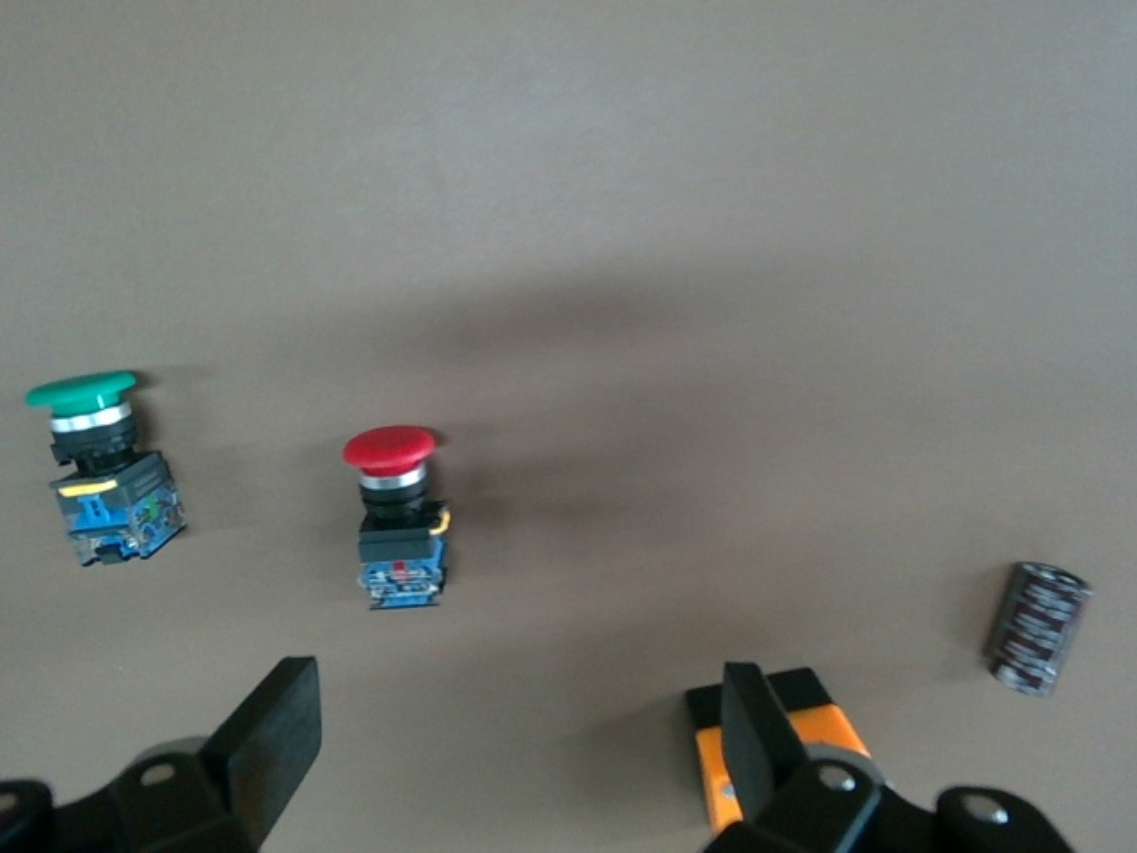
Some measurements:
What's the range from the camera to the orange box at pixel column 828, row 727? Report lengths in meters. It's roughly 0.326 m from the lens.
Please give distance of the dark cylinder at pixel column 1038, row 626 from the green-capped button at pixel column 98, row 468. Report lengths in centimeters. About 44.2 cm apart.
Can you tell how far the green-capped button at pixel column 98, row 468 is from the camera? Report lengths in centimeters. 28.4 cm.
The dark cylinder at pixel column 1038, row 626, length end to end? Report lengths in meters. About 0.066 m, I think.
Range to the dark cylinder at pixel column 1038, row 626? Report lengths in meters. 0.341 m, roughly.
